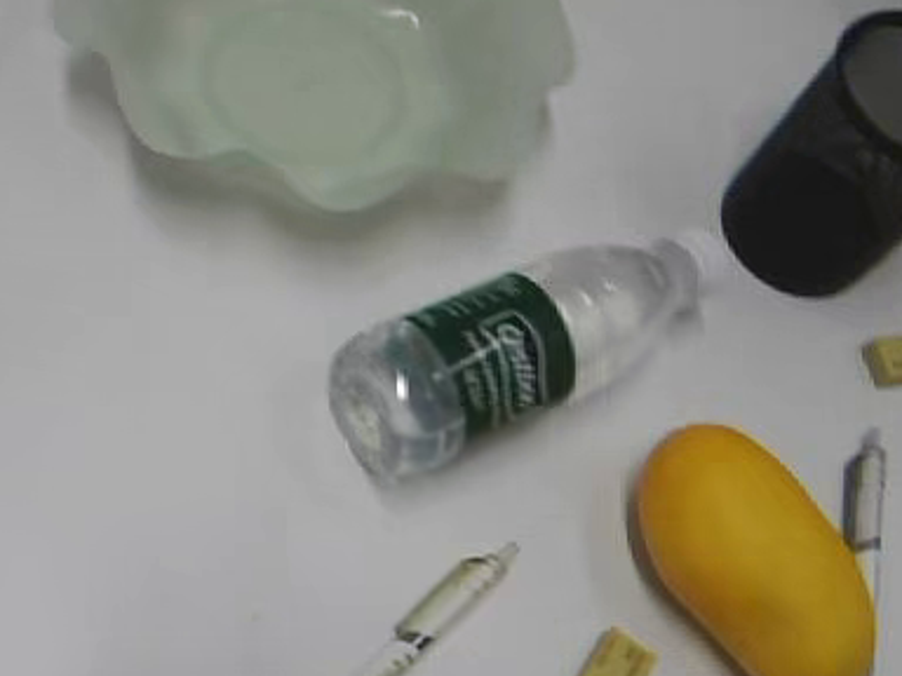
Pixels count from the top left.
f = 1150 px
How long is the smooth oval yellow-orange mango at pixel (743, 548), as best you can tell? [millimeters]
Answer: 110 mm.
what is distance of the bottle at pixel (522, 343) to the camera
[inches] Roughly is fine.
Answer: 17 in.
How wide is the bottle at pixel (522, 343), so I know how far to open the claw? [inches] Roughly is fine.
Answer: 2 in.
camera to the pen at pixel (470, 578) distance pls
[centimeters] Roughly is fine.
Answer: 44 cm.
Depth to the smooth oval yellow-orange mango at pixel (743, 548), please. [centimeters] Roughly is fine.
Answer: 42 cm.
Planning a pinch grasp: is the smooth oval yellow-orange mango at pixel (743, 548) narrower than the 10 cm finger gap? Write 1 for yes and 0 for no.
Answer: 1
